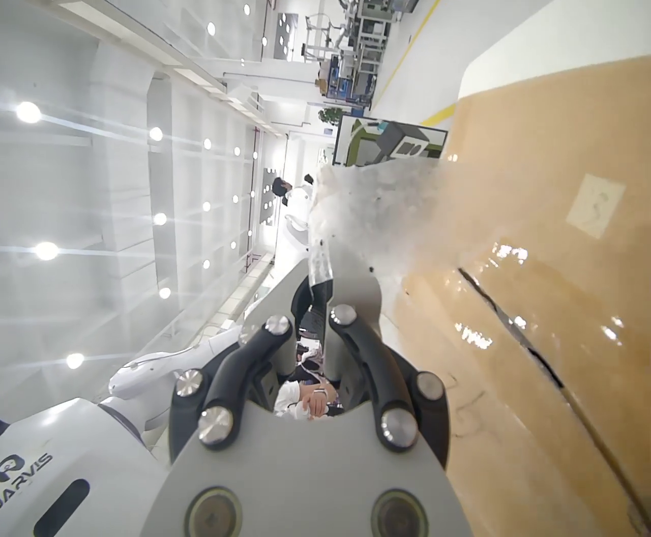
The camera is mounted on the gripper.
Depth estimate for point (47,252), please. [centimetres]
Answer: Approx. 290.8 centimetres
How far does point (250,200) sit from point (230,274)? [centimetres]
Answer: Approx. 224.9 centimetres
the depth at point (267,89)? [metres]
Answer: Approx. 5.309 metres
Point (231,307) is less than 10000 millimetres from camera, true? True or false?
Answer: True
